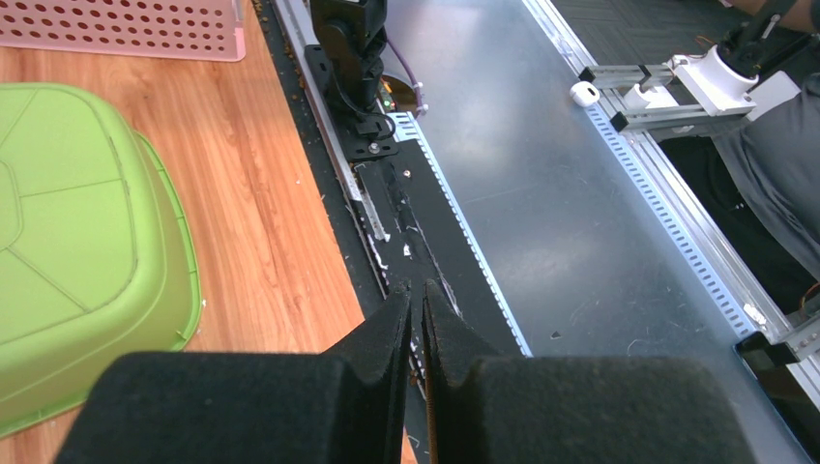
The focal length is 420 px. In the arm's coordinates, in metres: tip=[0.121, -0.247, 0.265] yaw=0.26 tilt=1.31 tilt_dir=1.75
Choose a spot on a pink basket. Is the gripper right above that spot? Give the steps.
Pink basket: at (189, 29)
Going straight down, the gripper lands at: (326, 368)
Offset right in the image ≈ -0.184 m
Offset up in the image ≈ 0.324 m
Image right, in the arm's axes = (cos(yaw), sin(yaw)) = (cos(0.26), sin(0.26)) = (0.966, 0.257)
Image up, in the arm's axes = (-sin(yaw), cos(yaw)) = (-0.257, 0.966)
Move = offset right × image right + offset up × image up = -0.184 × (0.966, 0.257) + 0.324 × (-0.257, 0.966) = (-0.261, 0.266) m
Target = tip + move = (0.121, -0.247) + (-0.261, 0.266) = (-0.140, 0.019) m
Distance to move = √((-0.261)² + 0.266²) = 0.373 m
Lined up (within 0.02 m)? 0.373 ≥ 0.02, so no
